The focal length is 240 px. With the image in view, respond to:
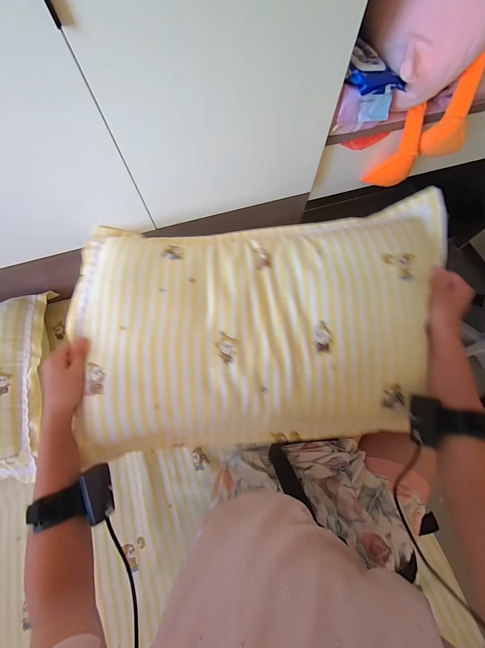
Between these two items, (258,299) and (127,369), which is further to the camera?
(258,299)

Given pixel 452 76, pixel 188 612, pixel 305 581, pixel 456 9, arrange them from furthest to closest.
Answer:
pixel 452 76, pixel 456 9, pixel 305 581, pixel 188 612

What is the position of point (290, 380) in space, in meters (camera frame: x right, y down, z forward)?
(0.079, 0.094, 0.404)

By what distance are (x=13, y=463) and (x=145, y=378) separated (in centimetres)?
35.3

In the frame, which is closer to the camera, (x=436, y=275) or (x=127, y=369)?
(x=127, y=369)

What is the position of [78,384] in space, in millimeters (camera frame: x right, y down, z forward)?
(-260, 96, 385)

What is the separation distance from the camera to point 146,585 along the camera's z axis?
1.559 ft

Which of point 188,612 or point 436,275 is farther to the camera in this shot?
point 436,275

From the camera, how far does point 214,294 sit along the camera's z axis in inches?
16.69

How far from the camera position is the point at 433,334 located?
39.4 centimetres

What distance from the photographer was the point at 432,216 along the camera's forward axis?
0.46 meters

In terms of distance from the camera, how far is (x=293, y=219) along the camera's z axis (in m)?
0.64

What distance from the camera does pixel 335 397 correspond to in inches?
15.86

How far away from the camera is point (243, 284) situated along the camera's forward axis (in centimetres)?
43.2

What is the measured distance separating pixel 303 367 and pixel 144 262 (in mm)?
331

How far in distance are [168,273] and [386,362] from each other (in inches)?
15.50

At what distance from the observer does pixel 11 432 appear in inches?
18.24

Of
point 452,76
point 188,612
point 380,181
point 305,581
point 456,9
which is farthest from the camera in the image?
point 380,181

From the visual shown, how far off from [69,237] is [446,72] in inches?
33.14

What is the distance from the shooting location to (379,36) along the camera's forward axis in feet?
1.35

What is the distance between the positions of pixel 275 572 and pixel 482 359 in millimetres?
1272

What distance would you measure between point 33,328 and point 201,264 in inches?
17.05

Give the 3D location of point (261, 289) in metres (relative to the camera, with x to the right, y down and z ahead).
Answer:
(0.034, -0.061, 0.430)
